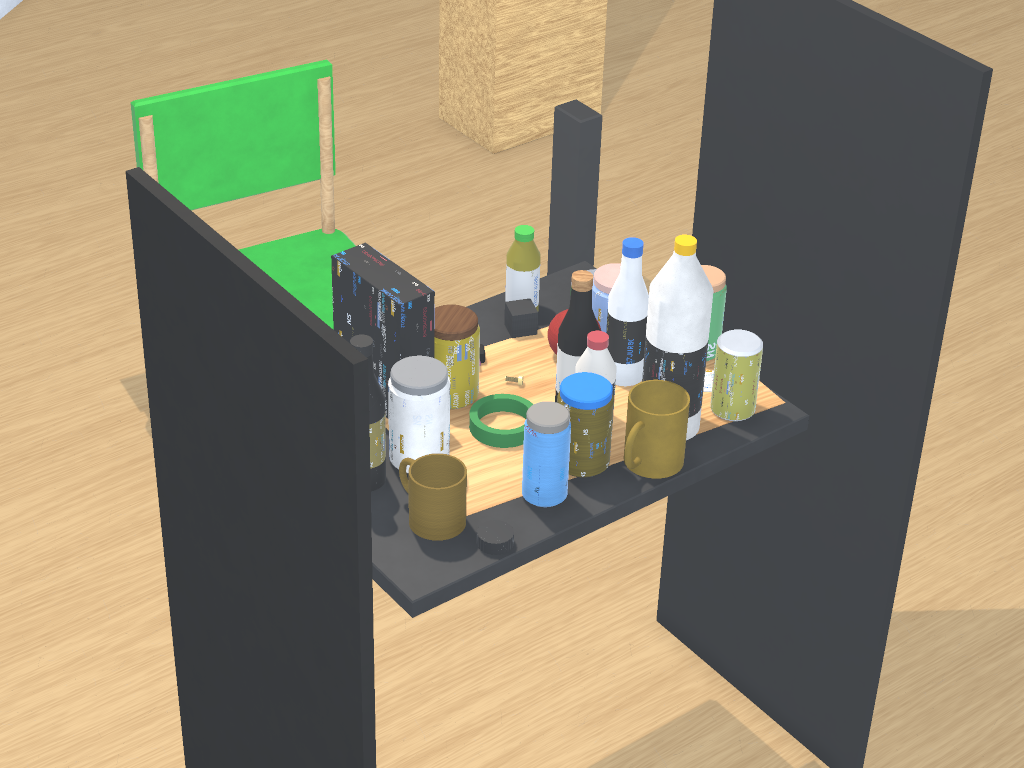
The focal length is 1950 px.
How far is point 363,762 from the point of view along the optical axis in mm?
2580

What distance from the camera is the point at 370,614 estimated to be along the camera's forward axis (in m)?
2.441

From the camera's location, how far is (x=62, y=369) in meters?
4.505

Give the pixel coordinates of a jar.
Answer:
(418, 409)

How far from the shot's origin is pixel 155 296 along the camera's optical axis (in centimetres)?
261.9

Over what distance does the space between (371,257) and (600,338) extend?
1.152 ft

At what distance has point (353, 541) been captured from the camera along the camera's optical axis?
2370mm

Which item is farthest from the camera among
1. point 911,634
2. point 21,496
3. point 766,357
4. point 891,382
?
point 21,496

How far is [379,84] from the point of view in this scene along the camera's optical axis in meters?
5.729

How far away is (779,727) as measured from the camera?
362.7cm

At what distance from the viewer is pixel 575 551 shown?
13.201 feet

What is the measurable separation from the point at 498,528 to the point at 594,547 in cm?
146.4

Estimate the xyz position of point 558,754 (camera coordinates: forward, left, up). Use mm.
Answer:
(3556, -85, -677)

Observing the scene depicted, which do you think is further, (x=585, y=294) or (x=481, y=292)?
(x=481, y=292)

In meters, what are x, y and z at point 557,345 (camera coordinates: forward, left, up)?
(2.913, -0.068, 0.058)

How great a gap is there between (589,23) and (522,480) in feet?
9.676

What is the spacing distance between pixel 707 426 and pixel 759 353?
134mm

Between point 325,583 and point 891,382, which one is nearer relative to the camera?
point 325,583
